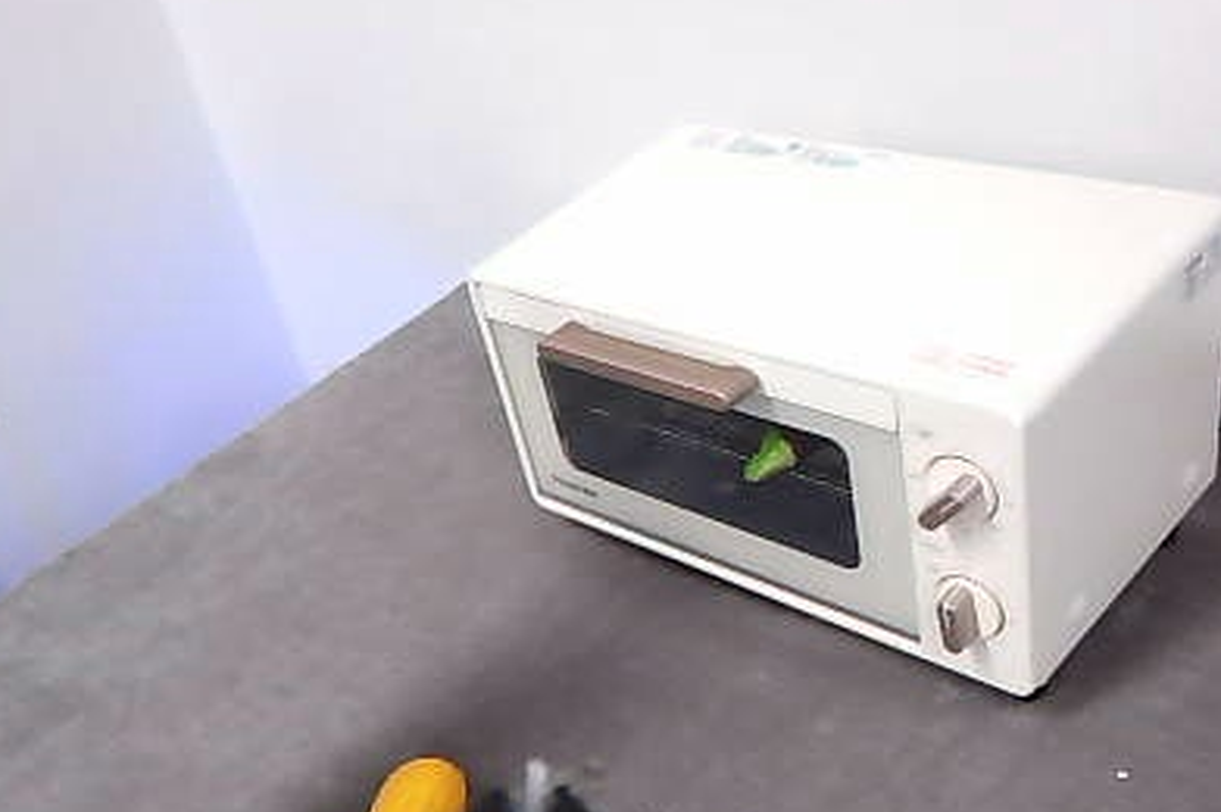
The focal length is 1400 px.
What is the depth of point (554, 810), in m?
0.131
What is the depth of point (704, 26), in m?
1.041
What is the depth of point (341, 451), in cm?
107.8
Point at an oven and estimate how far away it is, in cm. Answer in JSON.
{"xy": [857, 401], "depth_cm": 66.8}
